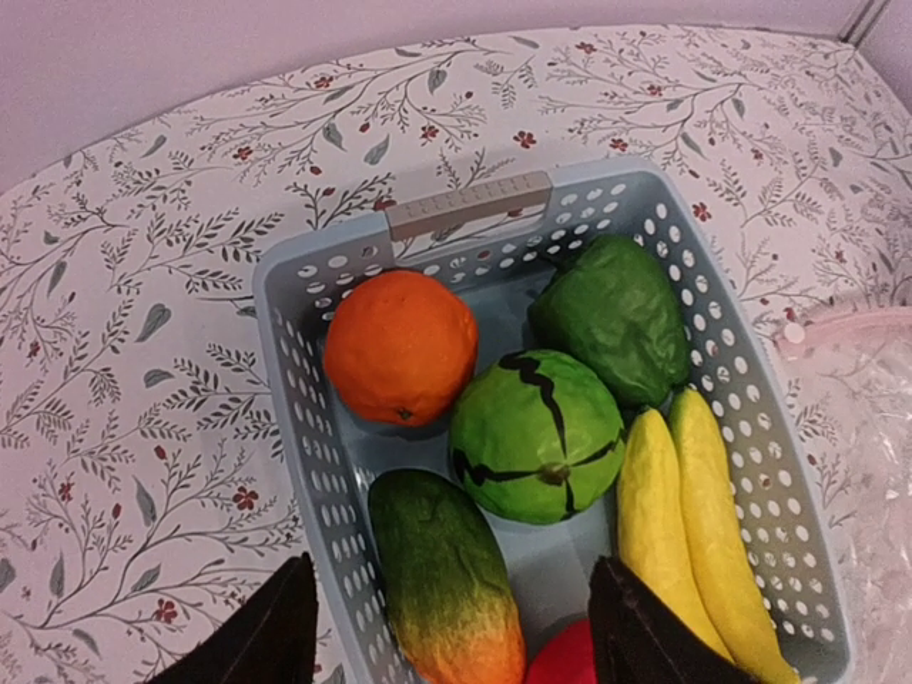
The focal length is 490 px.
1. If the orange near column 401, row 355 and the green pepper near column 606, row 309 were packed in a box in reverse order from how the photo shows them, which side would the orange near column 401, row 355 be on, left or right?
right
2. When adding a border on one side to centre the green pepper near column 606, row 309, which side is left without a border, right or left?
left
